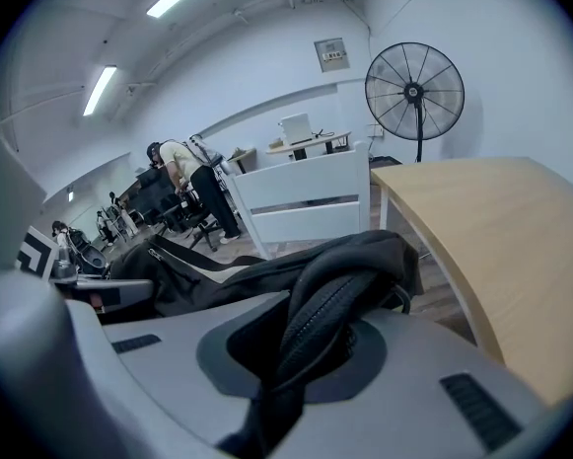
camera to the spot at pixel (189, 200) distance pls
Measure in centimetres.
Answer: about 151.4 cm
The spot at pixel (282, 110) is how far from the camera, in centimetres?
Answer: about 223.9 cm
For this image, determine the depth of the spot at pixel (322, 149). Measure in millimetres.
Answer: about 2518 mm
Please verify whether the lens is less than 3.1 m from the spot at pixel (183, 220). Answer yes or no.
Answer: yes
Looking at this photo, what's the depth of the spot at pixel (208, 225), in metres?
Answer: about 2.023 m
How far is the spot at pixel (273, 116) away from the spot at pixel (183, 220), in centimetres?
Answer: about 234.1 cm
